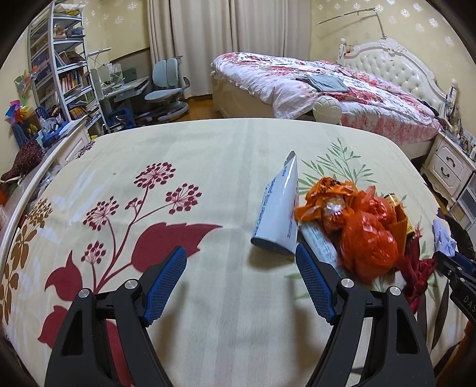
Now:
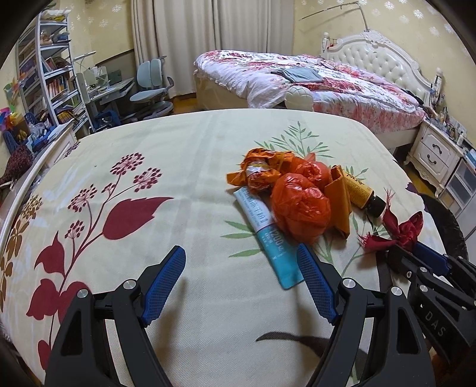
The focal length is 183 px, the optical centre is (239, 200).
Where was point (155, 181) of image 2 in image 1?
[195, 201]
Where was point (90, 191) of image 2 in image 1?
[111, 205]
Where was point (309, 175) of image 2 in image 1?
[375, 212]
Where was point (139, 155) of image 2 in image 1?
[168, 166]
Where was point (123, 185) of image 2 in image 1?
[153, 203]
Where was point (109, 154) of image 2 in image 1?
[131, 160]
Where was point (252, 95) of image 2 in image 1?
[278, 102]
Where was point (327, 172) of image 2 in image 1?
[390, 210]
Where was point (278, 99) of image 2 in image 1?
[305, 108]
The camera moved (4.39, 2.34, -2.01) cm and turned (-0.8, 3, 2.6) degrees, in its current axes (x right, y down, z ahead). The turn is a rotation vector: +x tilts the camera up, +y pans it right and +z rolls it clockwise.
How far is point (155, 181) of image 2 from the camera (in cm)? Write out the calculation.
In image 1: (195, 201)
Lens distortion: too large to triangulate
Estimated depth ≈ 19.7 cm
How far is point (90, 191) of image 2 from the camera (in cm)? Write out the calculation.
In image 1: (111, 205)
Lens distortion: too large to triangulate
Estimated depth ≈ 19.4 cm
